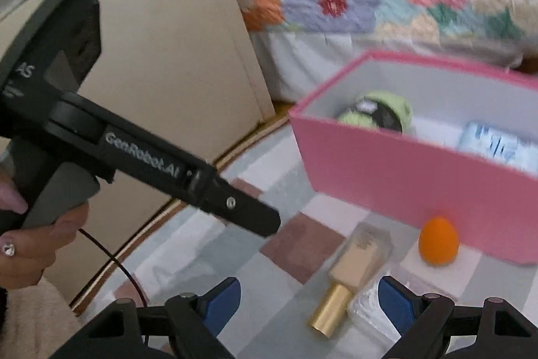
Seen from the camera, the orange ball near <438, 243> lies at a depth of 23.1 centimetres.
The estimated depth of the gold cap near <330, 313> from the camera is 22.6 centimetres.
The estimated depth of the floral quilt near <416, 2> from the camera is 33.4 centimetres.
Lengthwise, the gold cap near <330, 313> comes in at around 4.3 centimetres.
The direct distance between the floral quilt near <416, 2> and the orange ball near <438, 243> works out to 37.0 centimetres.
